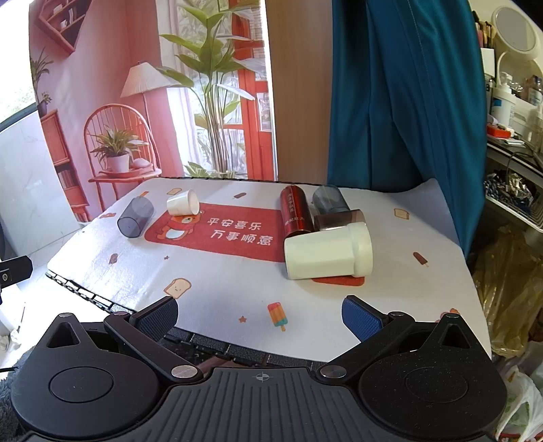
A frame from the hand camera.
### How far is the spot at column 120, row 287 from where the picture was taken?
Looks like 44.0 centimeters.

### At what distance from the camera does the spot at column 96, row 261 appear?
Roughly 50.6 centimeters.

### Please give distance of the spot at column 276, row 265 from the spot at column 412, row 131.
41.5 centimeters or so.

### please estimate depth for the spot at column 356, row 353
About 6.4 centimeters from the camera.

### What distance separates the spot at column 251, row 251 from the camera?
Depth: 50.1 centimeters.

